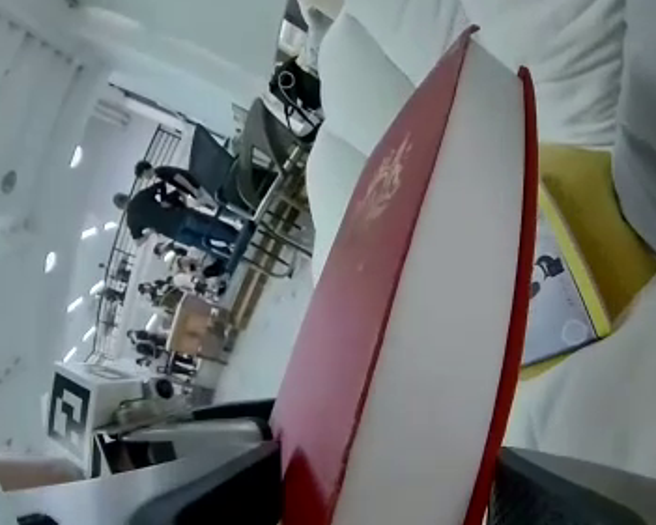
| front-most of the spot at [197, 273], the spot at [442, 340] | spot at [442, 340] |
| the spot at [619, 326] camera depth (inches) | 5.6 |
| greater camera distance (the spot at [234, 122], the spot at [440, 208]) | spot at [234, 122] |
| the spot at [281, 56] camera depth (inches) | 60.3 |
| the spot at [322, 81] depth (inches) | 20.3 |
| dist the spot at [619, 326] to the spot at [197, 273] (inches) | 173.1 |
